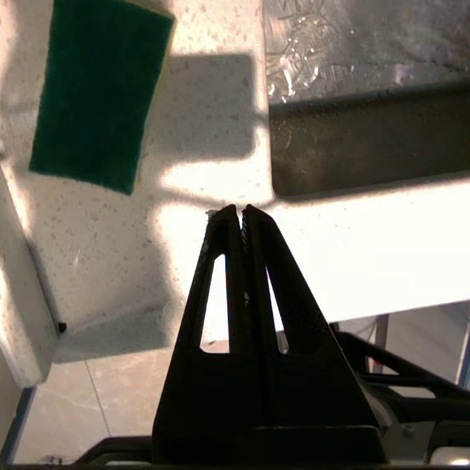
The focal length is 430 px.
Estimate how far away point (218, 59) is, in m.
0.23
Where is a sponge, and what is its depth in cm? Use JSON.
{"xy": [109, 34], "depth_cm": 20.6}
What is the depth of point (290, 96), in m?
0.45
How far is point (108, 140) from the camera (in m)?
0.23
